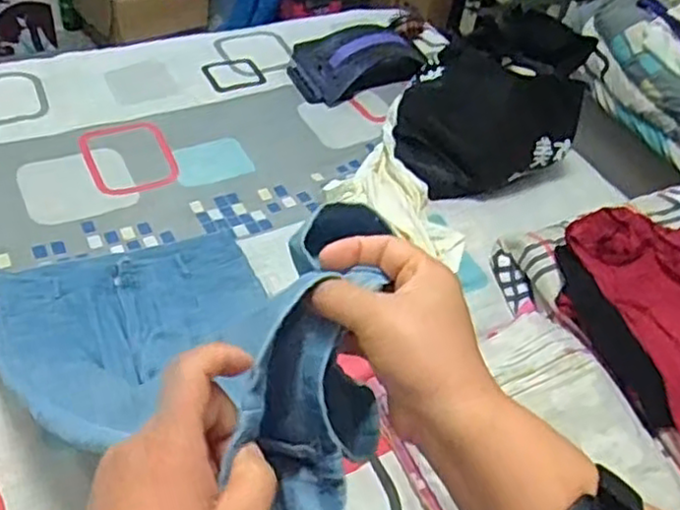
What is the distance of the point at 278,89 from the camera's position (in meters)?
1.698

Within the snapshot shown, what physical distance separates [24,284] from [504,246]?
0.836m

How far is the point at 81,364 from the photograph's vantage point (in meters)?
1.021

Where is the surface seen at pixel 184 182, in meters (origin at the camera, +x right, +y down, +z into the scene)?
(-0.314, -0.146, 1.402)

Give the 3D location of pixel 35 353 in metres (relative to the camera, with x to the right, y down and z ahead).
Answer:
(-0.455, 0.148, 1.032)

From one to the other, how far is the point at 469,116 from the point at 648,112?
0.891 m

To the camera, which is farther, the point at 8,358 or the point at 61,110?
the point at 61,110

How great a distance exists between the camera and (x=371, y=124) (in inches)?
63.13

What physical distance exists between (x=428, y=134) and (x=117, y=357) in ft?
2.442

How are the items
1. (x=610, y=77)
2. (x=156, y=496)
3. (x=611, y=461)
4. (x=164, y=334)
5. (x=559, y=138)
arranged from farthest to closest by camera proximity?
(x=610, y=77) > (x=559, y=138) > (x=164, y=334) > (x=611, y=461) > (x=156, y=496)

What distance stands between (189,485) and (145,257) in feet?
3.279

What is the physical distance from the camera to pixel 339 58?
1.763 meters

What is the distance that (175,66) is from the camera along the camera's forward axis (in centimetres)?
168.8

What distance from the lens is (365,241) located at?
1.304 feet

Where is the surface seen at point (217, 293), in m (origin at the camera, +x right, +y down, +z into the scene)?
(-0.203, 0.064, 1.155)

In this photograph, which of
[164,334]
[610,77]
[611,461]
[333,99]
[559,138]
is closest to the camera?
[611,461]

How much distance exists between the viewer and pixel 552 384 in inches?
39.07

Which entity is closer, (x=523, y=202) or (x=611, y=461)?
(x=611, y=461)

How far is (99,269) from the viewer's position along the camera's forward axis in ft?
3.928

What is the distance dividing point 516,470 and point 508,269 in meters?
0.983

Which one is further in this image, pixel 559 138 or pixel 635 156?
pixel 635 156

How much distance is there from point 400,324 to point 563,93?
116.6 cm

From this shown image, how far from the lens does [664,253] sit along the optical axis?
3.571ft
